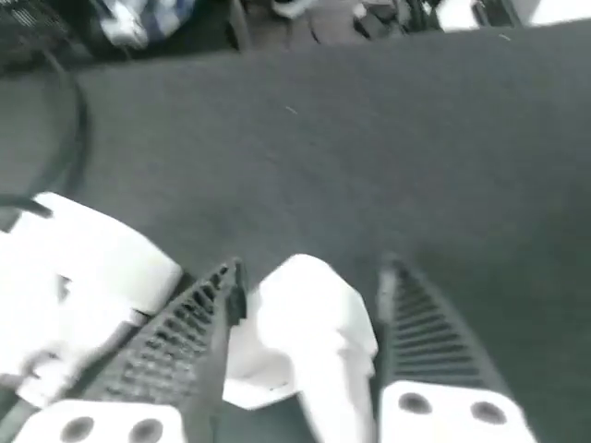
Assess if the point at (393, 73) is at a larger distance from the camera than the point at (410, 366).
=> yep
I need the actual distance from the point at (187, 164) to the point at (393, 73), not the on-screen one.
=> It's about 105 mm.
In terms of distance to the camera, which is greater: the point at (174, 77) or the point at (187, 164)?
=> The point at (174, 77), it's more distant.
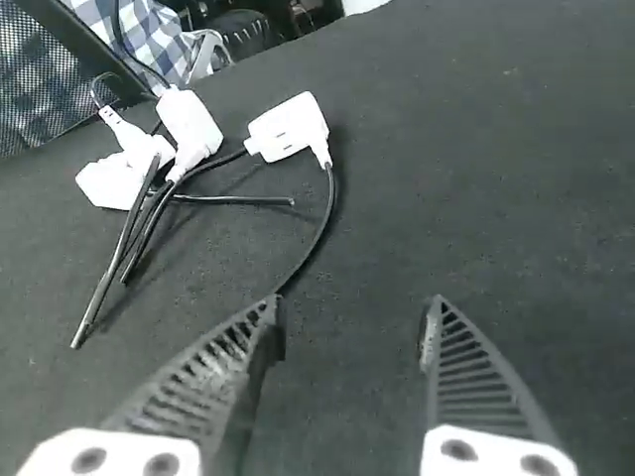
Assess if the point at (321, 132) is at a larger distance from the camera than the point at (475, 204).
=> yep
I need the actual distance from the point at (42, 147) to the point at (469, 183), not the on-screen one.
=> It's about 417 mm.
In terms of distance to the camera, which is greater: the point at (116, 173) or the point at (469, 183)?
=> The point at (116, 173), it's more distant.
